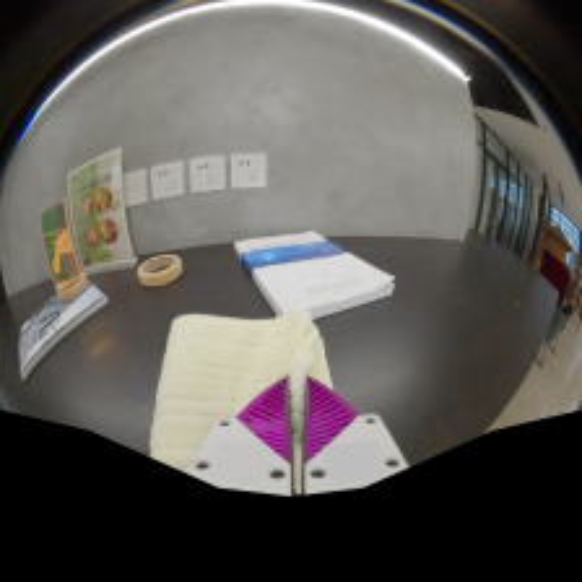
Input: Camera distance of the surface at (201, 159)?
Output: 0.447 m
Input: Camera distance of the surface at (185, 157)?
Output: 0.434 m
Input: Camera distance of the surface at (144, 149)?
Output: 0.384 m
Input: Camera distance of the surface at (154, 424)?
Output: 0.134 m
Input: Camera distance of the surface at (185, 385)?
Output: 0.167 m
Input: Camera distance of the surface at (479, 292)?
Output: 0.400 m
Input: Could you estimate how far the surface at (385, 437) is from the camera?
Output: 0.076 m
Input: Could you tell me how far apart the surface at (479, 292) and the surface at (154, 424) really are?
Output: 0.628 m
